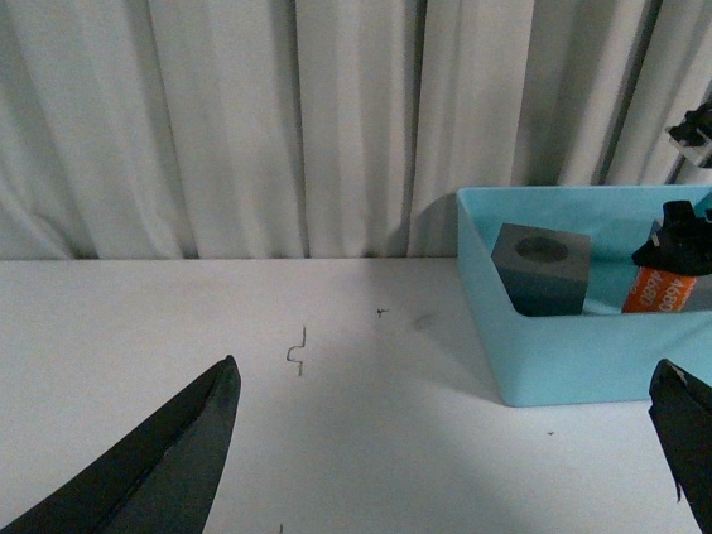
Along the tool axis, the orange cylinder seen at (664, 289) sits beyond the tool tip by 270 mm.
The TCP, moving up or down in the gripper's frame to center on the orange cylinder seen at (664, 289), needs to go 161 mm down.
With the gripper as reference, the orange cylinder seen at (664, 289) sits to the right.
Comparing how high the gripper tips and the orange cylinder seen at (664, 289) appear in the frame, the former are lower.
